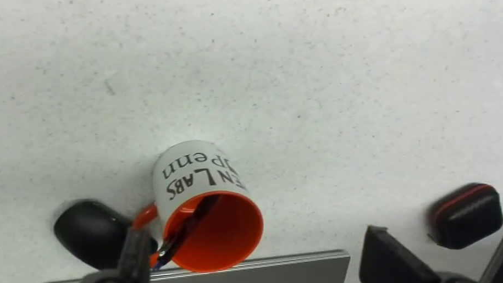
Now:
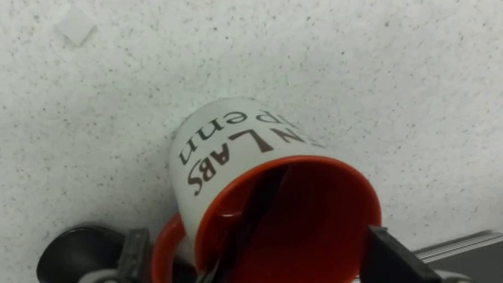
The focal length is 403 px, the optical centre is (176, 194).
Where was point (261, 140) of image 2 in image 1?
[211, 177]
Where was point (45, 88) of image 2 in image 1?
[89, 113]
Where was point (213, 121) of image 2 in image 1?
[186, 156]
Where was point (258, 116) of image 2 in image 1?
[213, 159]
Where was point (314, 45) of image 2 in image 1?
[254, 120]
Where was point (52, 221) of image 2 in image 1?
[70, 193]
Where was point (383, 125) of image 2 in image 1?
[288, 173]
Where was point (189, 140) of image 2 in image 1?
[171, 164]
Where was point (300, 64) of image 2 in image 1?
[245, 129]
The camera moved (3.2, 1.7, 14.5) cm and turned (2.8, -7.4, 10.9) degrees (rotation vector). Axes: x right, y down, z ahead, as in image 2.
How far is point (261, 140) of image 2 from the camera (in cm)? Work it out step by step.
In image 1: (211, 177)
Lens distortion: small
Without the rotation = (211, 177) rotated by (-2.8, 7.4, -10.9) degrees = (262, 185)
Disparity in y = 185 − 140 = 45 px
Pixels from centre = 185 − 194 = -9 px
Depth = (focal length × move down − pixels from centre × move ahead) / disparity = (403 × 1.7 − (-9) × 14.5) / 45 = (685.1 − (-130.5)) / 45 = 815.6 / 45 = 18.1 cm
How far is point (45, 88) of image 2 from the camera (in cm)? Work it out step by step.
In image 1: (89, 113)
Lens distortion: small
Without the rotation = (89, 113) rotated by (-2.8, 7.4, -10.9) degrees = (131, 147)
Disparity in x = 131 − 45 = 86 px
Pixels from centre = 131 − 176 = -45 px
Depth = (focal length × move right − pixels from centre × move ahead) / disparity = (403 × 3.2 − (-45) × 14.5) / 86 = (1289.6 − (-652.5)) / 86 = 1942.1 / 86 = 22.6 cm
